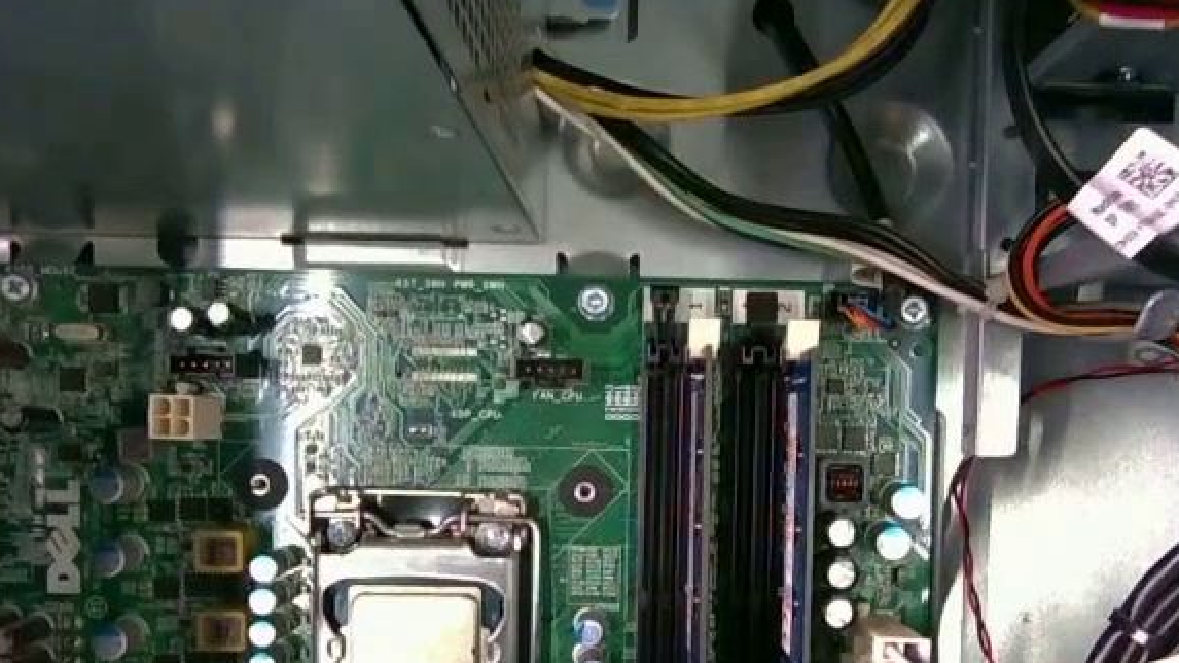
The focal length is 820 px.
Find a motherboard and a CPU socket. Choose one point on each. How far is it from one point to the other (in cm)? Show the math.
Motherboard: pixel (371, 561), depth: about 18.3 cm
CPU socket: pixel (424, 577), depth: about 18.4 cm
Gap across the image: about 1.2 cm
Depth gap = 18.4 - 18.3 = 0.1 cm
Distance = sqrt(gap across the image^2 + depth gap^2) = sqrt(1.2^2 + 0.1^2) = 1.2 cm
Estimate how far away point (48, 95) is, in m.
0.108
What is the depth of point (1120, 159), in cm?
11.2
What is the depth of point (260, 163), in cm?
13.7
